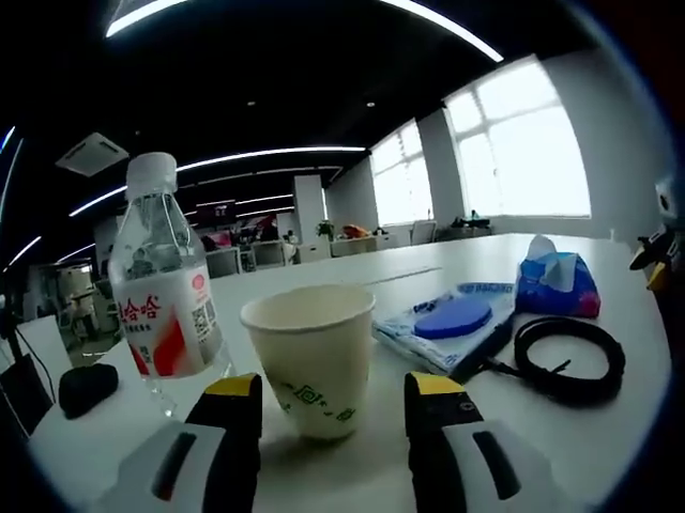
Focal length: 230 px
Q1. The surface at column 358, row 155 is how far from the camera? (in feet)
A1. 17.0ft

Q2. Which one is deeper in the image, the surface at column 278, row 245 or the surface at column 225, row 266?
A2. the surface at column 278, row 245

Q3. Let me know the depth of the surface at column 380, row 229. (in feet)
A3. 13.7ft

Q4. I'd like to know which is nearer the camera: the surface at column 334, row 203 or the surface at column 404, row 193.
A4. the surface at column 404, row 193

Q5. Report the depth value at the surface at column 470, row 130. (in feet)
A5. 7.2ft

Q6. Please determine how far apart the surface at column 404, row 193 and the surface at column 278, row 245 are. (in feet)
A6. 8.5ft

